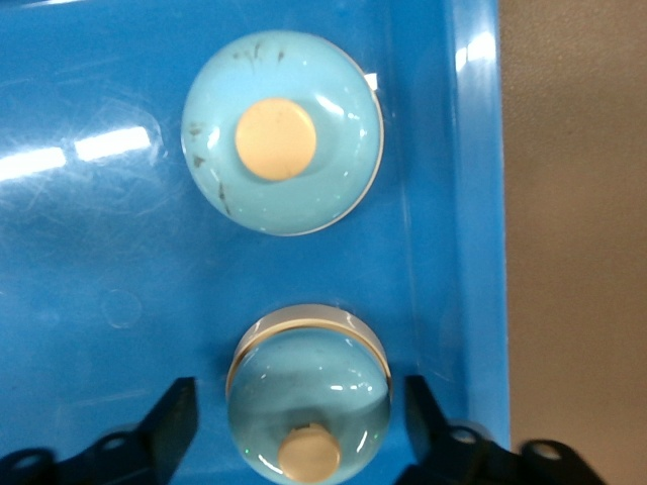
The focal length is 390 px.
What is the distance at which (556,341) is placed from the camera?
16.0 cm

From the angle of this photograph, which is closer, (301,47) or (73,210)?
(301,47)

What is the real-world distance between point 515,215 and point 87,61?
161mm

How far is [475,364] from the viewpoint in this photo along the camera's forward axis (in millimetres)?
127

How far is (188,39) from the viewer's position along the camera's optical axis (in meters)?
0.129

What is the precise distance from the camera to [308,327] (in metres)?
0.138

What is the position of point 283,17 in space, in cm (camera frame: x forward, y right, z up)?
(12.7, -1.4, 7.4)

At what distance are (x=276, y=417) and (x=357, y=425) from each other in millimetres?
26

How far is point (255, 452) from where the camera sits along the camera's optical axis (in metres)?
0.126

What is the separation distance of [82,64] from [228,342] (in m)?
0.111

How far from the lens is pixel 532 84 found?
0.447 ft

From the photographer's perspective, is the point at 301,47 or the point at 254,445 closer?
the point at 301,47

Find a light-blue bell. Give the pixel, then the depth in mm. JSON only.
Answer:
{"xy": [308, 399], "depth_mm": 123}

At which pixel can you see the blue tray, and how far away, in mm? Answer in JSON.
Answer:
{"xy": [61, 263], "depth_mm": 147}

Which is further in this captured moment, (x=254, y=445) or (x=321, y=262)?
(x=321, y=262)

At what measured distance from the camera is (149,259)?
14.7 centimetres

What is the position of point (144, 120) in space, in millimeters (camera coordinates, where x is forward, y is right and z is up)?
(134, -63, 43)

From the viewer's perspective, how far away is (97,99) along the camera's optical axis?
0.132m
